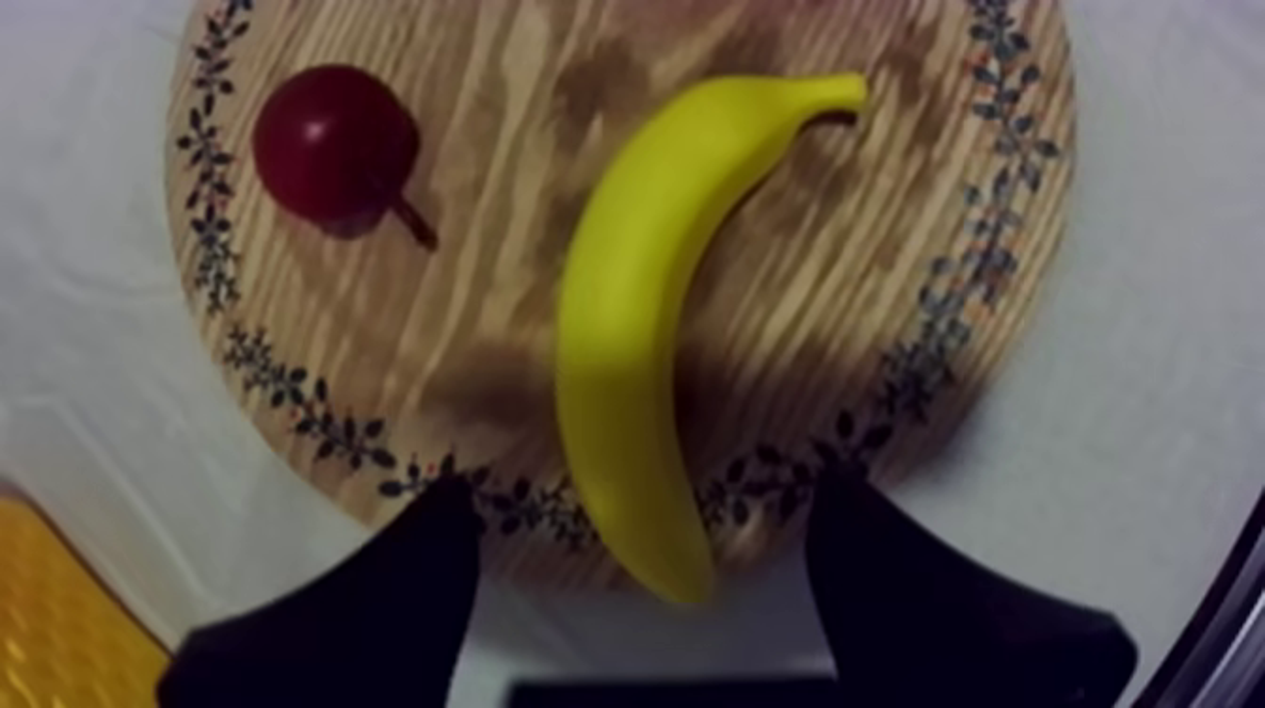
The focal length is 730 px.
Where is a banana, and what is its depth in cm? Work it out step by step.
Pixel: (633, 358)
Opposite edges: (602, 536), (749, 75)
Size in pixels = √((749 − 602)² + (536 − 75)²) = 484 px
Real size ≈ 13.6 cm
Depth = focal length × real size ÷ size in pixels = 730 × 13.6 ÷ 484 = 20.5 cm
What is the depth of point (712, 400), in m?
0.221
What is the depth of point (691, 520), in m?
0.195
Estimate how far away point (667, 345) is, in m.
0.196
